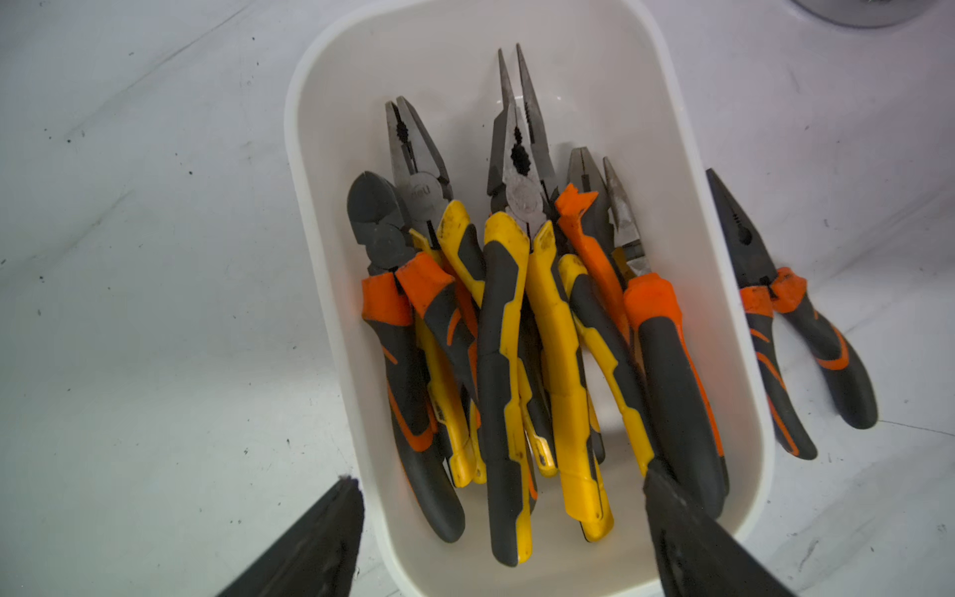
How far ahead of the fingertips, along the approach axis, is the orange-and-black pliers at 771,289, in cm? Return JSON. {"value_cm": 10.9}
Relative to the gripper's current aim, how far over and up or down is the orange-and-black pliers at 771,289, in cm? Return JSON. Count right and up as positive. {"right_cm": 15.6, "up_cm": 0.8}
